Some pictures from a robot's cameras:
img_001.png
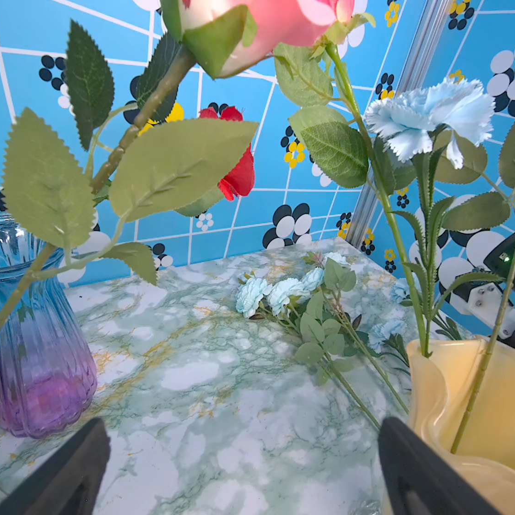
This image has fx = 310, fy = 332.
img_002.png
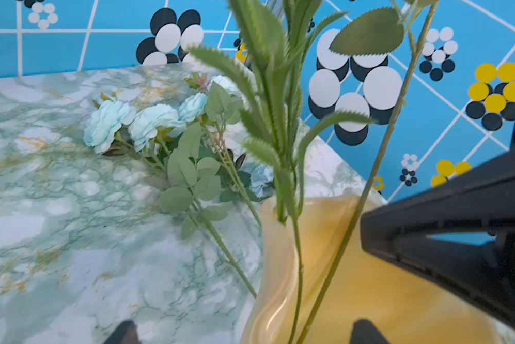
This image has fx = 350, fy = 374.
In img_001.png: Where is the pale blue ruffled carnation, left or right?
right

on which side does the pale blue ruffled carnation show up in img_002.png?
left

